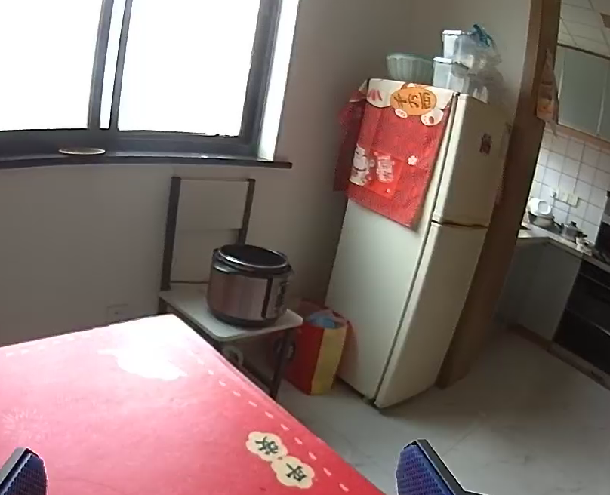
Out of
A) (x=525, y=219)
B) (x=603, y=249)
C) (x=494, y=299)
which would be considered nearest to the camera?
(x=494, y=299)

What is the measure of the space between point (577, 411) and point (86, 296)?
2688 millimetres

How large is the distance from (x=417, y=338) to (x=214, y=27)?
58.39 inches

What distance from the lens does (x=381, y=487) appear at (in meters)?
1.502

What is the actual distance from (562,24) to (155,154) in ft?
11.035

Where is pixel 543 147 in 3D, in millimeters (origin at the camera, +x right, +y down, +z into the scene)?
(2002, -894, 3491)

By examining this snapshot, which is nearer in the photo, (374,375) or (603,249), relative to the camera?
(374,375)

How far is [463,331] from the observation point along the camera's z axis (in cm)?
219.0

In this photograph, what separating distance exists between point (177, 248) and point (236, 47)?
2.779ft

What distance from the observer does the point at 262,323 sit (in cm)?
152.0

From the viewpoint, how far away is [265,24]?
1.787 metres

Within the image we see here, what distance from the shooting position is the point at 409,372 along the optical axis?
6.513 ft

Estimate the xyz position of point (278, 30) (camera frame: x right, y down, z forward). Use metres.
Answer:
(-0.073, -0.904, 1.793)

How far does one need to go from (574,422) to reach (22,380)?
2.705 m

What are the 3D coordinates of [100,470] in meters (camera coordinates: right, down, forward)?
(-0.227, 0.249, 0.446)

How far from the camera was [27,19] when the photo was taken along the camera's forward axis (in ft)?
3.776

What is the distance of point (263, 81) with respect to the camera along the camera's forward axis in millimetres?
1859

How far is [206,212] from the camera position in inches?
67.09

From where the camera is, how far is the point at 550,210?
11.456 ft

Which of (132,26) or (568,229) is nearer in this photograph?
(132,26)

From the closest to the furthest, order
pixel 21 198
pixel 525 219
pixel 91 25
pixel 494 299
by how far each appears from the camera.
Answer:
1. pixel 21 198
2. pixel 91 25
3. pixel 494 299
4. pixel 525 219

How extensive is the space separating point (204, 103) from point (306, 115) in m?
0.425
